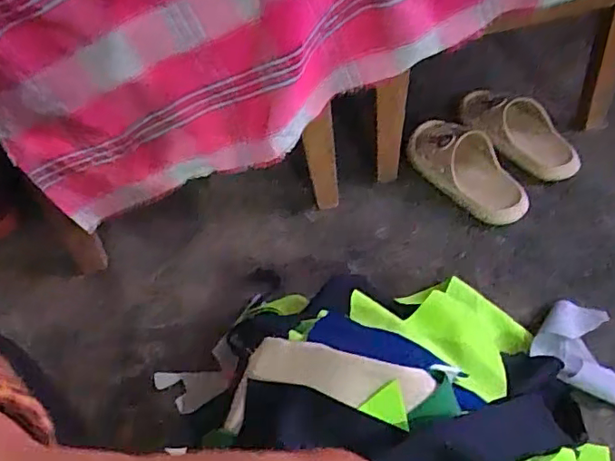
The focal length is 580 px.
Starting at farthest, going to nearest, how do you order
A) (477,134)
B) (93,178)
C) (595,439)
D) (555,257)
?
(477,134)
(555,257)
(93,178)
(595,439)

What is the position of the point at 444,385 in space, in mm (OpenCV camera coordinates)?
(101, 115, 427)

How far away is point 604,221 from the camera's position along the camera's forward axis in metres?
0.780

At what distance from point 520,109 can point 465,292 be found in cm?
38.4

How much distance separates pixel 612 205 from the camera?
78.8 cm

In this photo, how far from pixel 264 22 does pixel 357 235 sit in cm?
32.3

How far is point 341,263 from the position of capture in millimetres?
804

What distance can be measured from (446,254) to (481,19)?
1.059 feet

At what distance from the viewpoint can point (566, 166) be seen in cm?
85.2

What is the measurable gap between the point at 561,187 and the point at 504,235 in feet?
0.438

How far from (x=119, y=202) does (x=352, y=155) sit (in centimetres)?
31.9

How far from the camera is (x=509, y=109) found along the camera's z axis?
920 millimetres

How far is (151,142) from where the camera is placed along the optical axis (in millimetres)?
672

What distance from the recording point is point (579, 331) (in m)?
0.689

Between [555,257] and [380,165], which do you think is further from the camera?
[380,165]

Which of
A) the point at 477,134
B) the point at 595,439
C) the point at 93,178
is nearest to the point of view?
the point at 595,439

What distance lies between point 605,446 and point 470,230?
323 mm

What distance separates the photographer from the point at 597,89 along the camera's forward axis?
2.848 feet

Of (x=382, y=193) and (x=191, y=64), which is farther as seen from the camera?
(x=382, y=193)

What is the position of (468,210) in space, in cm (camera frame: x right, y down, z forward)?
(23.0, -2.8, 82.4)

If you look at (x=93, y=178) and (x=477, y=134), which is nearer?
(x=93, y=178)

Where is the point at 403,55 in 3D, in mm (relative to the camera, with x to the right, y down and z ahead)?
(101, -184, 608)

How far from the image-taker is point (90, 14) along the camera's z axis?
1.915ft
